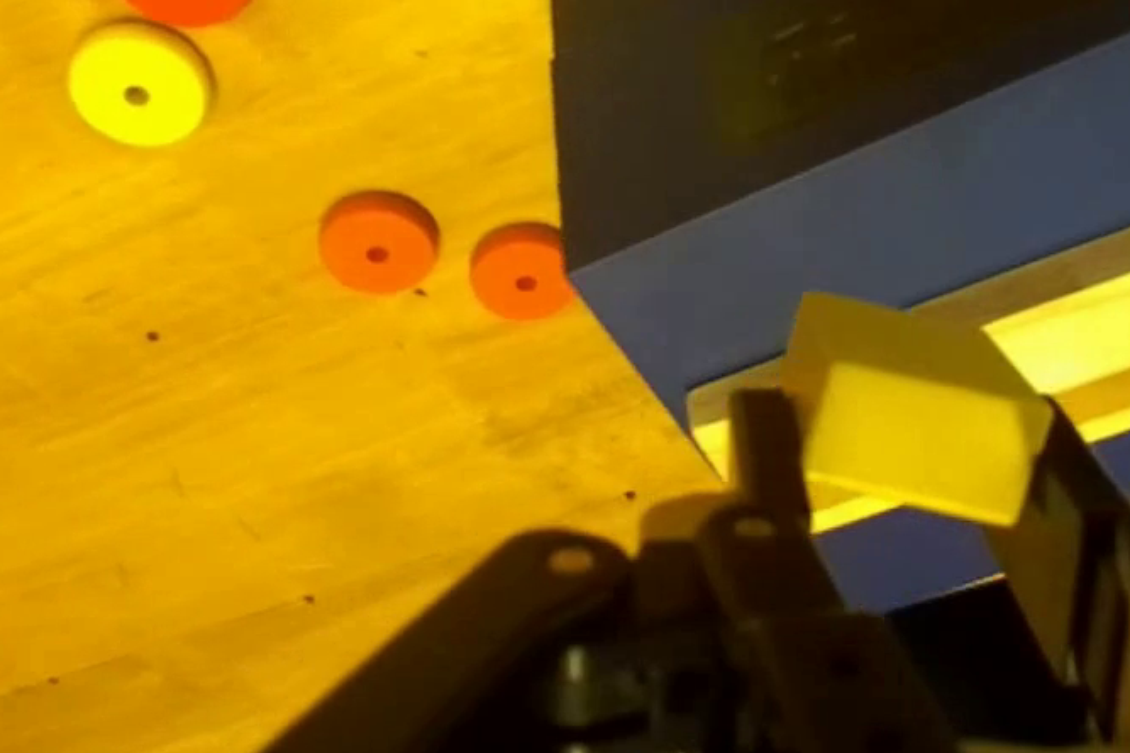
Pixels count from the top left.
Q: Let me know whether the small bright yellow block located at (x=927, y=421) exceeds 60 millimeters in width. Yes or no?
A: No.
Q: How far away from the viewer does the small bright yellow block located at (x=927, y=421) sit?
A: 152 millimeters.
